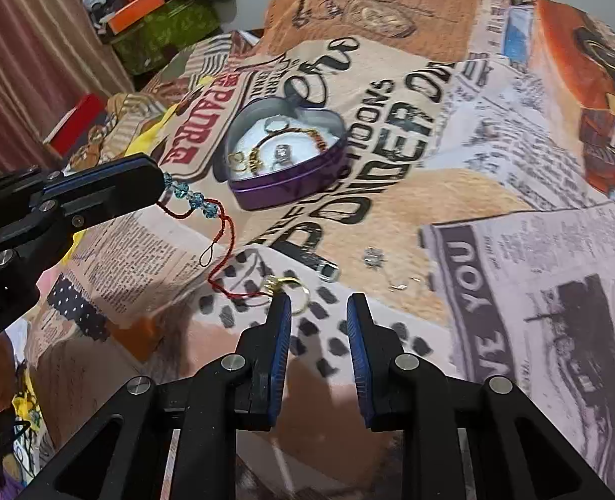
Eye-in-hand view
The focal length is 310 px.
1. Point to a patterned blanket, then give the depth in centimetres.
(550, 177), 18.2 centimeters
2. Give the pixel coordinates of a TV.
I'd need a view that shows the TV, and this one doesn't.
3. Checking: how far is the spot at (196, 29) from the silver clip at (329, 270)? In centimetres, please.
About 168.4 centimeters.
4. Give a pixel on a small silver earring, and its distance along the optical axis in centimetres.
(373, 257), 16.2 centimeters
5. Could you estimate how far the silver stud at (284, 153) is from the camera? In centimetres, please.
About 22.8 centimeters.
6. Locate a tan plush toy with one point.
The camera can't see the tan plush toy from here.
